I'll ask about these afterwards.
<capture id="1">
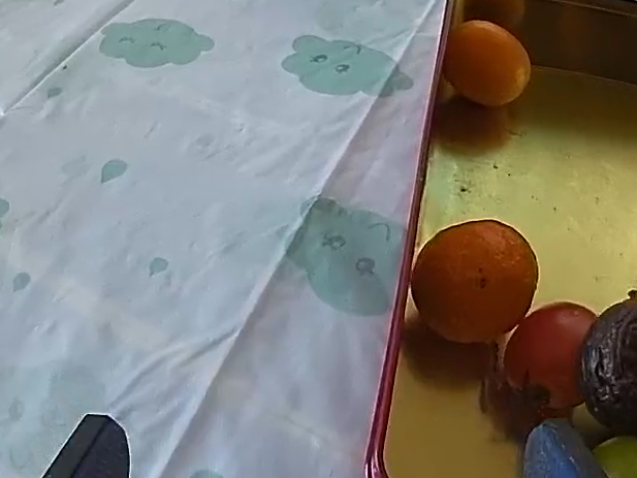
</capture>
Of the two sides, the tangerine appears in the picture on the right.
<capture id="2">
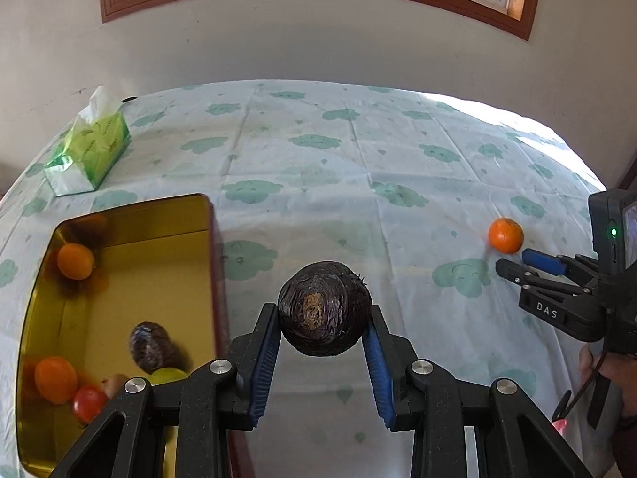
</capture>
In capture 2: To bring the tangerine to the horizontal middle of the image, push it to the left.
